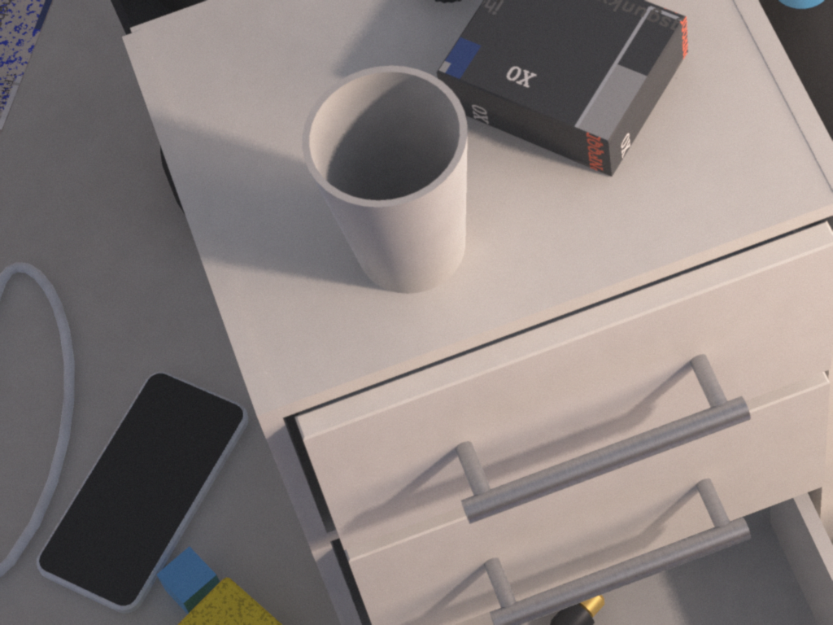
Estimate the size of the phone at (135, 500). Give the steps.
Actual span ≈ 14.4 cm
Opposite edges: (81, 593), (202, 388)
Span in the image = sqrt((202 - 81)^2 + (593 - 388)^2) = 238 px
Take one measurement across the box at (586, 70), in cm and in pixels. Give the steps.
Actual span ≈ 8.8 cm
Opposite edges: (469, 21), (657, 100)
Span in the image = sqrt((657 - 469)^2 + (100 - 21)^2) = 204 px
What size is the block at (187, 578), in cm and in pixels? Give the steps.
Actual span ≈ 2.8 cm
Opposite edges: (171, 562), (204, 596)
Span in the image = sqrt((204 - 171)^2 + (596 - 562)^2) = 47 px
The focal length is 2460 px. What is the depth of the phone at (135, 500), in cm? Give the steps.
Depth = focal length * actual span / span in the image = 2460 * 14.4 / 238 = 148.8 cm
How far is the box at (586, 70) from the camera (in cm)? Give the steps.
Depth = focal length * actual span / span in the image = 2460 * 8.8 / 204 = 106.1 cm
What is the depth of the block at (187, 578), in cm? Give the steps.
Depth = focal length * actual span / span in the image = 2460 * 2.8 / 47 = 146.6 cm
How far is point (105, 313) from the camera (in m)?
1.522
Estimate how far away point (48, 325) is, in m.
1.523
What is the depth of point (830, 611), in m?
1.305
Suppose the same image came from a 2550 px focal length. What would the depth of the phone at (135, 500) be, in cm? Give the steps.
Depth = focal length * actual span / span in the image = 2550 * 14.4 / 238 = 154.3 cm
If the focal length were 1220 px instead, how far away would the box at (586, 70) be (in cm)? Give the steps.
Depth = focal length * actual span / span in the image = 1220 * 8.8 / 204 = 52.6 cm
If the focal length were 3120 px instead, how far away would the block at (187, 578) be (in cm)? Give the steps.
Depth = focal length * actual span / span in the image = 3120 * 2.8 / 47 = 185.9 cm
